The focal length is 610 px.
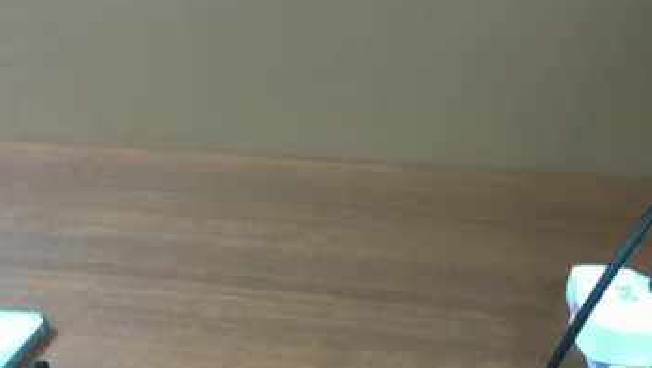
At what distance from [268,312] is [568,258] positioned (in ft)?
0.788

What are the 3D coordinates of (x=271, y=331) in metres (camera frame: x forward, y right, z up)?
(0.393, -0.034, -0.095)

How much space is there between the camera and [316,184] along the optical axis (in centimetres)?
58.8

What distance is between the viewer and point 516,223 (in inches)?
20.51

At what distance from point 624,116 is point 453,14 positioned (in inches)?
7.93

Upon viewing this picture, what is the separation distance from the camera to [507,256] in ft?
1.555

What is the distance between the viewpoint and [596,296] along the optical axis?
31.9cm

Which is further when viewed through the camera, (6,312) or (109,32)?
(109,32)

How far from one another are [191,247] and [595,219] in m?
0.348

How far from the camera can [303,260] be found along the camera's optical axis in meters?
0.468

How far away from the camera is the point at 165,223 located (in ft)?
1.702

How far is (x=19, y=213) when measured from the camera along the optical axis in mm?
535

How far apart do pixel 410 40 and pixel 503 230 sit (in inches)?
8.09

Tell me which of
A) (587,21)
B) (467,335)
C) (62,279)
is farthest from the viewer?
(587,21)

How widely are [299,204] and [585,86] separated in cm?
30.1

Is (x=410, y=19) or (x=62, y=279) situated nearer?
(x=62, y=279)

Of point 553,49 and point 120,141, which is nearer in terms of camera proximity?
point 553,49

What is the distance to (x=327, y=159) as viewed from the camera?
645 millimetres

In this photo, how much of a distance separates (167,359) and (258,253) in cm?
12.8

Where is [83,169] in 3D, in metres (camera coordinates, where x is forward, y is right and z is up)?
(0.617, -0.243, 0.015)

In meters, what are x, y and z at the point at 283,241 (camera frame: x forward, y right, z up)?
(0.494, -0.034, -0.047)

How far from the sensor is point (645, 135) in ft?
1.949

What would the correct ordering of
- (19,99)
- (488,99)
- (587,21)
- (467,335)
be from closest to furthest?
(467,335)
(587,21)
(488,99)
(19,99)
